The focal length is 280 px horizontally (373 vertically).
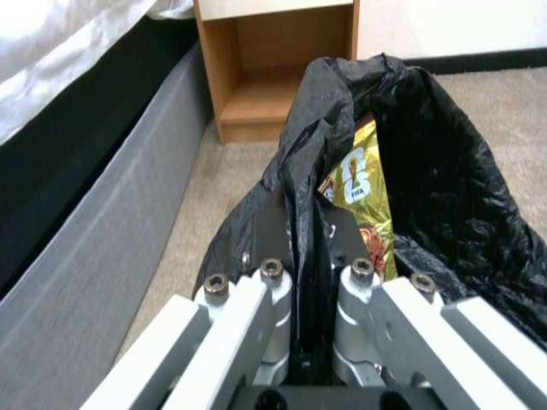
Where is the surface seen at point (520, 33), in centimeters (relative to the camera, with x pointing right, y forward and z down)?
(79.5, 88.2, -41.1)

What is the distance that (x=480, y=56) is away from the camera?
92.3 centimetres

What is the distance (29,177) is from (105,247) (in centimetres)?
12.4

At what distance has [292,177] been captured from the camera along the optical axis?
0.405ft

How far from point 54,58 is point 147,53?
314 mm

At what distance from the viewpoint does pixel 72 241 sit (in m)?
0.39

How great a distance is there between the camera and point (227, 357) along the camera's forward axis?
0.07m

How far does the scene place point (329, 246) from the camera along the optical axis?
4.08 inches

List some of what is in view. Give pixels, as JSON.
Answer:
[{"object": "yellow-brown snack wrapper", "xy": [358, 193]}]

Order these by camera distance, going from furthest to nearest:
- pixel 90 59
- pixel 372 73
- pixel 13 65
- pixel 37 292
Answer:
pixel 90 59 > pixel 37 292 > pixel 13 65 > pixel 372 73

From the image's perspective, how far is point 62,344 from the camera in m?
0.37

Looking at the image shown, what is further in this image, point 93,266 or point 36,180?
point 93,266

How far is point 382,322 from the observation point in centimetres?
8.4

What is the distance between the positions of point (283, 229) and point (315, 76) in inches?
3.45

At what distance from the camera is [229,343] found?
6.8cm

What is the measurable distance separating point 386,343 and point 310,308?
0.03 meters

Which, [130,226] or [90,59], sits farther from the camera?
[130,226]

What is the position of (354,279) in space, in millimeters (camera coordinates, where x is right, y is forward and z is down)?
(27, 92, 19)
